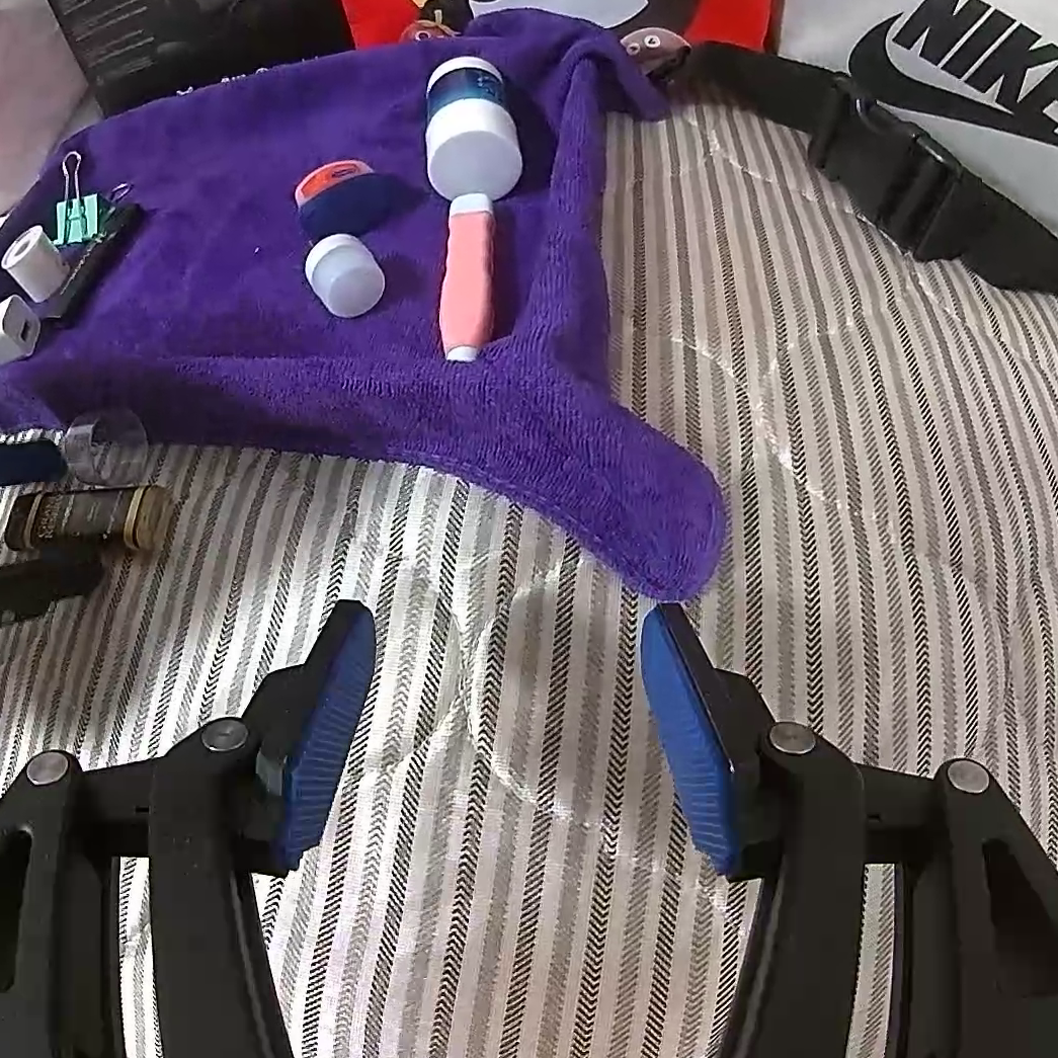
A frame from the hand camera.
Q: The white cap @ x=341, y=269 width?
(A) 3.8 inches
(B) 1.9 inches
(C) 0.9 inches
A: C
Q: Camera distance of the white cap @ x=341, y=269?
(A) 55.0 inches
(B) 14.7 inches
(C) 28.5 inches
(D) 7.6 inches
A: D
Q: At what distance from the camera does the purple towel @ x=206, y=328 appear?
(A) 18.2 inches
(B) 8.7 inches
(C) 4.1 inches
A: B
